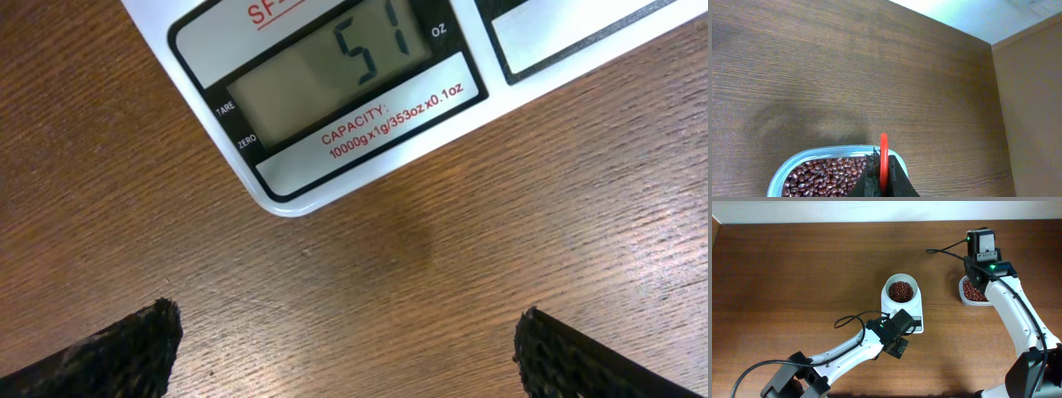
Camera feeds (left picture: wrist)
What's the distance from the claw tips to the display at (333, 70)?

68 millimetres

